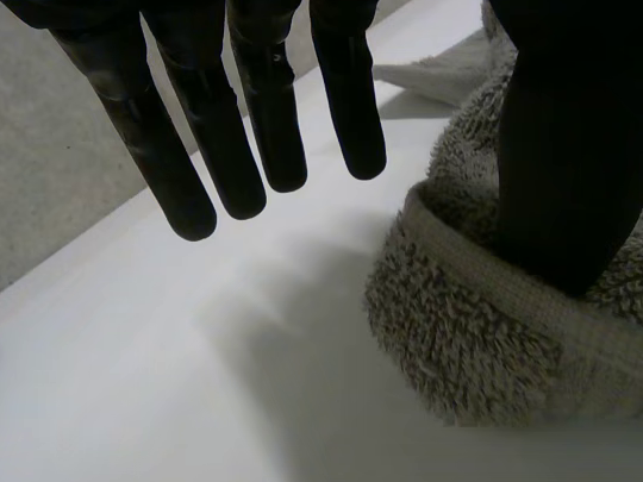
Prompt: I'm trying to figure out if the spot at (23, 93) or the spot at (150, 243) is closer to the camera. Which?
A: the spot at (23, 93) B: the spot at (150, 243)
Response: B

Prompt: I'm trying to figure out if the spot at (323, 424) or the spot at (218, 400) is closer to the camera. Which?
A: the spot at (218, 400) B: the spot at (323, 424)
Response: B

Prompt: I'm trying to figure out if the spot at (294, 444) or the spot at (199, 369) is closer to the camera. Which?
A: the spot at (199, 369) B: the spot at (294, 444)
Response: B

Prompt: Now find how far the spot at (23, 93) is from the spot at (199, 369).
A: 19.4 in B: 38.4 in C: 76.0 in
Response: A

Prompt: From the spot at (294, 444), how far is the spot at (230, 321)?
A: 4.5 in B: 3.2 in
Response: B

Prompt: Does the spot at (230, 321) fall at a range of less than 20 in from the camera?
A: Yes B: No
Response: A

